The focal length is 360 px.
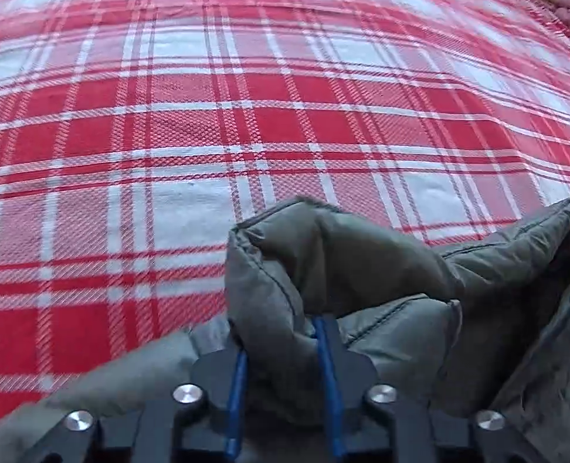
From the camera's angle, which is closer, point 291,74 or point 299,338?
point 299,338

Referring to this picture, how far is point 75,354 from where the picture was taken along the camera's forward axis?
14.0 cm

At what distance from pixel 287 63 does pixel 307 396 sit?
24.5 centimetres

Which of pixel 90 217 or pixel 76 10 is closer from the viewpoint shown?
pixel 90 217

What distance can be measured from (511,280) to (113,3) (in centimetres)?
39.8

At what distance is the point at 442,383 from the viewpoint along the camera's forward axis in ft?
0.49

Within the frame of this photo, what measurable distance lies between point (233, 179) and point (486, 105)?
0.908 feet

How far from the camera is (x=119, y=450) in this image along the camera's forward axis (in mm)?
65

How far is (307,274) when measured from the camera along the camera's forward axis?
0.13 m

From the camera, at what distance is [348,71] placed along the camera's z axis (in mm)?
279

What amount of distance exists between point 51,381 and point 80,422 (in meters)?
0.09

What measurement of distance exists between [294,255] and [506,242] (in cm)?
10.8

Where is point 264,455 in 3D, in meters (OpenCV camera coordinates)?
(-0.008, 0.091, 0.126)

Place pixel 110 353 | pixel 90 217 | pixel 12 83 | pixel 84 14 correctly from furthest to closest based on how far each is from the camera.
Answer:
pixel 84 14
pixel 12 83
pixel 90 217
pixel 110 353

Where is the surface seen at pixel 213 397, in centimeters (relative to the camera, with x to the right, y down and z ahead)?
(-1.8, 4.1, 8.2)

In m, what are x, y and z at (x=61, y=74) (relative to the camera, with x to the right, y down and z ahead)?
(-0.171, -0.121, 0.217)

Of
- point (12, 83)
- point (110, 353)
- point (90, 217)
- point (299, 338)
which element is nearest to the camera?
point (299, 338)

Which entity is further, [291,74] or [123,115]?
[291,74]

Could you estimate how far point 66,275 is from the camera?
0.16m

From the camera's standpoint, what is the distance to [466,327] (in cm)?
15.4

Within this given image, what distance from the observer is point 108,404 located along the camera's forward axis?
0.373 ft

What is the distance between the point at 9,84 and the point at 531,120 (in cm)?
51.6

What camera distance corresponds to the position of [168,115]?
0.710ft
